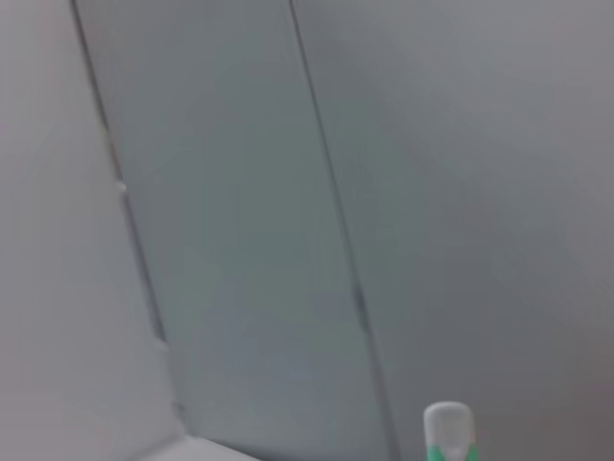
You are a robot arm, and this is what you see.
Am I right that the point at (98, 154) is closer to the camera than the point at (495, 410), or not?
(1) No (2) Yes
Answer: (1)
Is it more than 200 centimeters from the camera to the point at (206, 396)?
(1) No (2) Yes
Answer: (1)
How much greater is the camera distance to the point at (271, 44) than to the point at (584, 289)?
(1) 9.3 centimeters (2) 18.8 centimeters (3) 4.6 centimeters
Answer: (2)
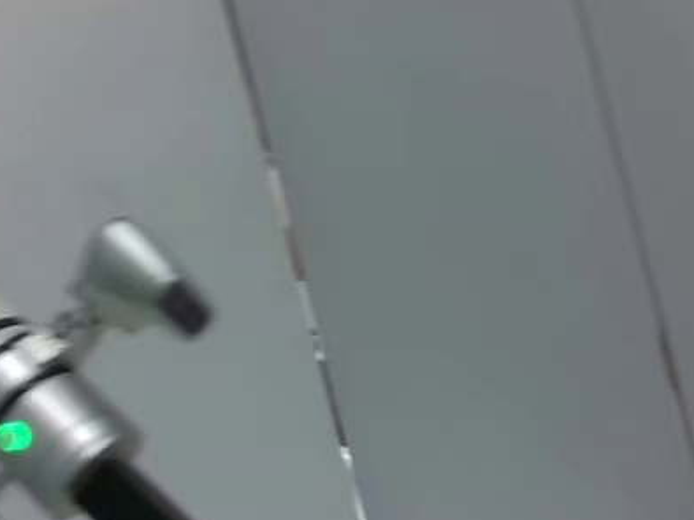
Am I right that the point at (687, 424) is closer to the camera than the point at (39, 143), or not?
(1) No (2) Yes
Answer: (2)
Is it more than 81 centimeters from the camera to the point at (231, 9)?
(1) No (2) Yes
Answer: (2)
How much greater is the camera distance to the point at (264, 408) than to the point at (594, 50)?
(1) 17.8 centimeters (2) 11.0 centimeters (3) 28.9 centimeters (4) 46.8 centimeters
Answer: (3)
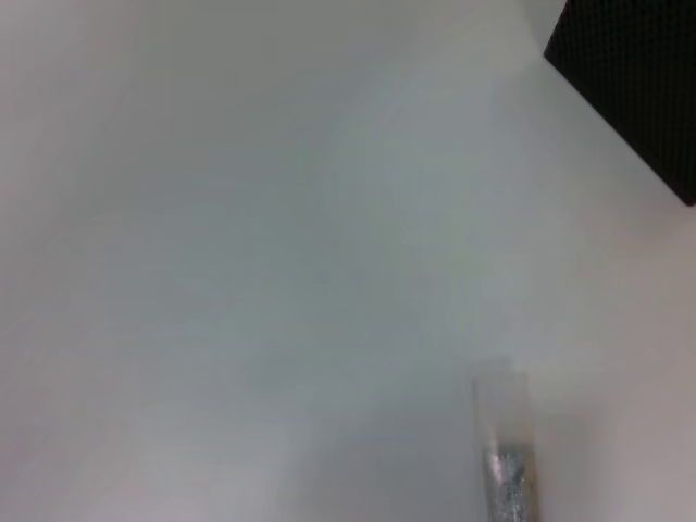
Is it more than 40 centimeters from the camera to the point at (12, 435)?
(1) No (2) Yes
Answer: (1)
